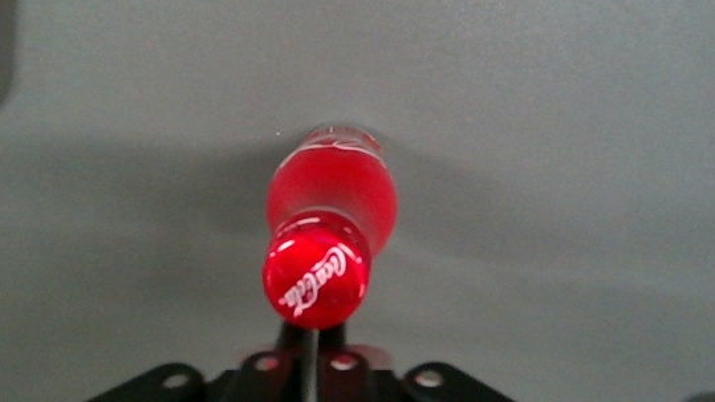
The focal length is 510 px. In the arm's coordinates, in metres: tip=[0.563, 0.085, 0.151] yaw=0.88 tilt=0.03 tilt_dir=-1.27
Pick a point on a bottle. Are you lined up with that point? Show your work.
Bottle: pixel (308, 263)
Spot straight below the gripper: (332, 195)
Error right in the picture ~ 0.004 m
Error up in the picture ~ 0.033 m (measured in the arm's xy plane; from this camera angle, the point appears below the landing spot)
Picture right, in the arm's axes = (cos(yaw), sin(yaw)) = (cos(0.88), sin(0.88)) = (0.637, 0.771)
Picture up, in the arm's axes = (-sin(yaw), cos(yaw)) = (-0.771, 0.637)
Move = error right * picture right + error up * picture up = 0.004 * (0.637, 0.771) + 0.033 * (-0.771, 0.637) = (-0.023, 0.024) m
Goal = tip + move = (0.563, 0.085) + (-0.023, 0.024) = (0.540, 0.109) m
Length of the move = sqrt((-0.023)**2 + 0.024**2) = 0.033 m
Lined up (within 0.02 m)? 0.033 >= 0.02, so no
